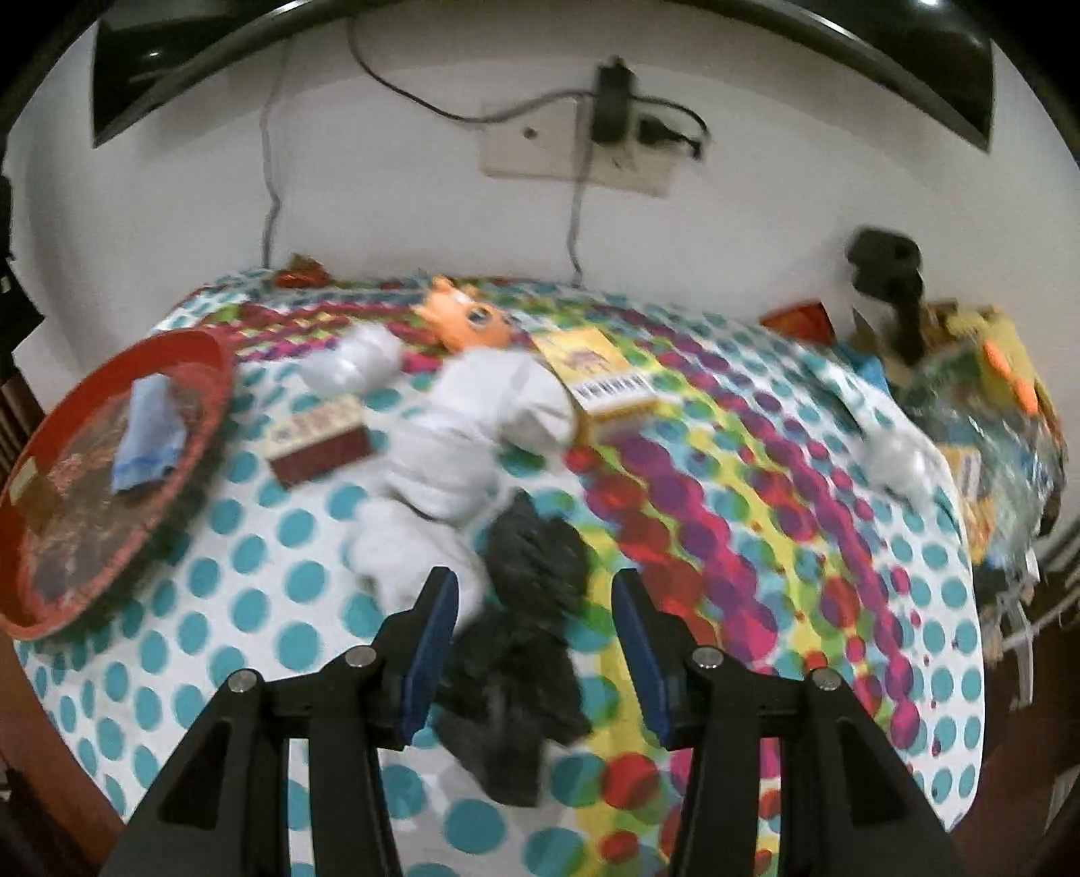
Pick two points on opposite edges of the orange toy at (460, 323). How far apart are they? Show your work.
Real size ≈ 3.9 cm
Edge pixels: (442, 344), (480, 301)
Size in the image = √((480 − 442)² + (344 − 301)²) = 57 px
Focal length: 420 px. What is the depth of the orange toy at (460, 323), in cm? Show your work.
Distance from the camera = focal length × real size ÷ size in the image = 420 × 3.9 ÷ 57 = 28.7 cm
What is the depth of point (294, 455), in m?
0.204
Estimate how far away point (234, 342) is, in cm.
32.1
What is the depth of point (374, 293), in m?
0.382
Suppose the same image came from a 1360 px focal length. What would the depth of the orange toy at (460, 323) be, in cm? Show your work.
Distance from the camera = focal length × real size ÷ size in the image = 1360 × 3.9 ÷ 57 = 93.1 cm
